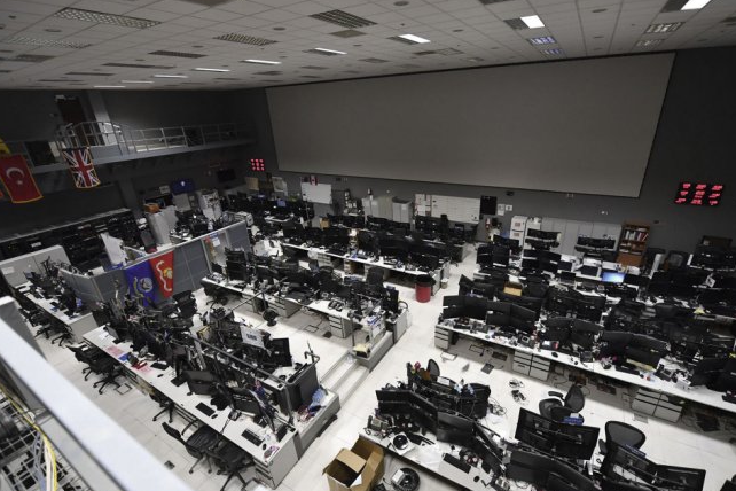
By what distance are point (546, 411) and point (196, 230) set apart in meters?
11.7

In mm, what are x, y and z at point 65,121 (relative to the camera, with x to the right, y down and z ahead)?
(-10290, -4250, 13103)

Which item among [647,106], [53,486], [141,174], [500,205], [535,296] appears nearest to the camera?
[53,486]

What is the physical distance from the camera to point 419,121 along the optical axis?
12.8 meters

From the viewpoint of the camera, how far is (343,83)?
1387 centimetres

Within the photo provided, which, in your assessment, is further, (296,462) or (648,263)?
(648,263)

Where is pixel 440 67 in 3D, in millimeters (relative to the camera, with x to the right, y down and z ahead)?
(2204, -5332, 10910)

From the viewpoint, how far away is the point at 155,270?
30.5 ft

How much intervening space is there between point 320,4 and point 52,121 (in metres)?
13.0

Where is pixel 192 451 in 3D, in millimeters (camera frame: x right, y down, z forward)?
(-2448, 2880, 5180)

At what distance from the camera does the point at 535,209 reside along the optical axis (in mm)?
11243

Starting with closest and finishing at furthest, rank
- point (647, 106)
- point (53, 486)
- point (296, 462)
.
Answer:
point (53, 486) < point (296, 462) < point (647, 106)

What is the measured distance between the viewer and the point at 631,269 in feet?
29.1

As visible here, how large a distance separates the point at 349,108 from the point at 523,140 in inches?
260

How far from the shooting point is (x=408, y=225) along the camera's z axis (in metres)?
12.2

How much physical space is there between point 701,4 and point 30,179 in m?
15.5

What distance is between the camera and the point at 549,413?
5289 millimetres

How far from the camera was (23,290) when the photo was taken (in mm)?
10163

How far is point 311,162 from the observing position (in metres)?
16.0

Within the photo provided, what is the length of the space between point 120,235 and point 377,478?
1345 cm

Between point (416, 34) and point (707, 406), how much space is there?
778cm

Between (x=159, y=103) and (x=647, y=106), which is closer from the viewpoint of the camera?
(x=647, y=106)

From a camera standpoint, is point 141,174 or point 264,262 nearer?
point 264,262
